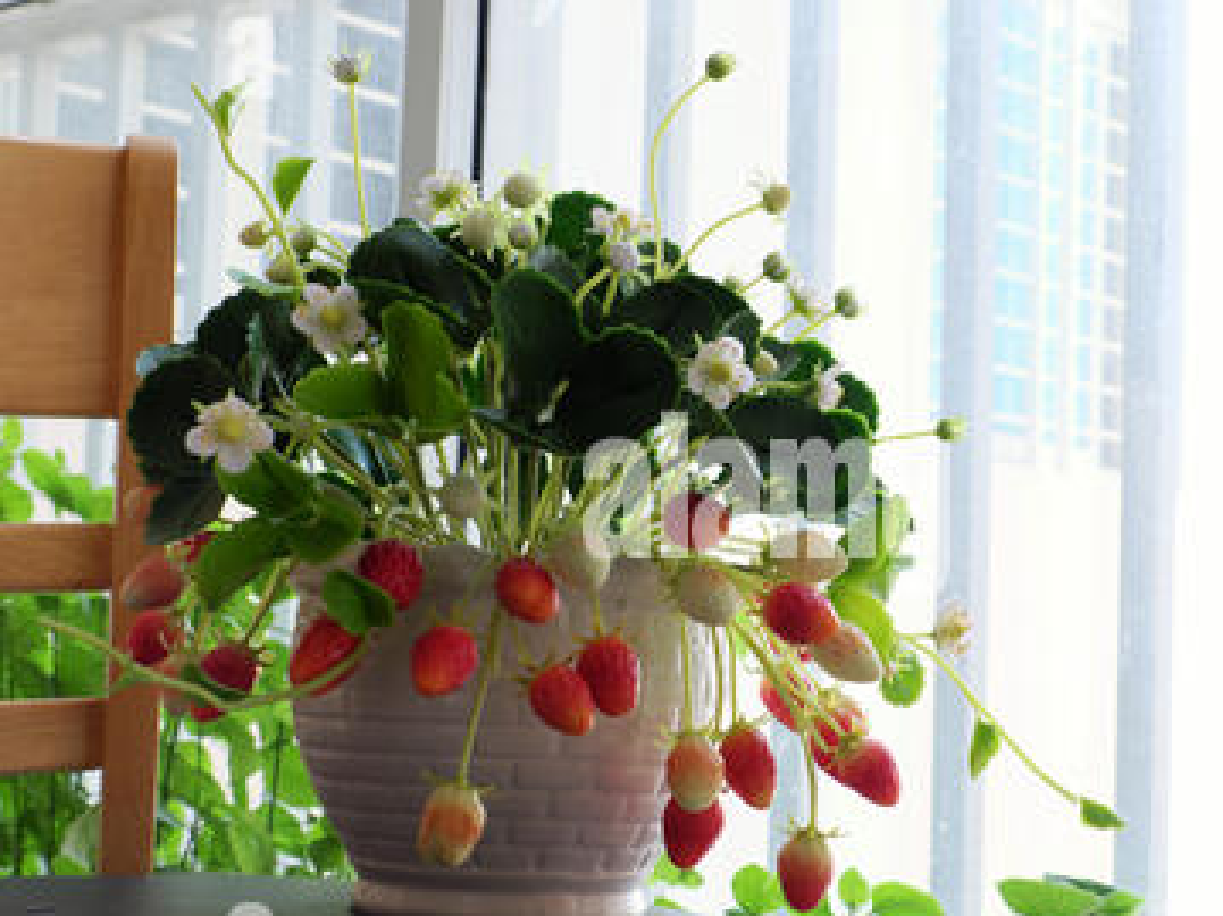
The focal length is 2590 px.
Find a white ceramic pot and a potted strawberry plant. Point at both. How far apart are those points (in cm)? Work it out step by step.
White ceramic pot: at (526, 764), depth ≈ 111.5 cm
Potted strawberry plant: at (529, 536), depth ≈ 112.8 cm
Gap across the image ≈ 9.8 cm
Depth gap = 112.8 − 111.5 = 1.3 cm
Distance = √(gap across the image² + depth gap²) = √(9.8² + 1.3²) = 9.9 cm
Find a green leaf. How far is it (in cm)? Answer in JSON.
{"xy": [536, 338], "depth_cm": 104.9}
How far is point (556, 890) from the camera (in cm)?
115.0
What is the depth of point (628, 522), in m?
1.182
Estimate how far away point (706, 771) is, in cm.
107.0
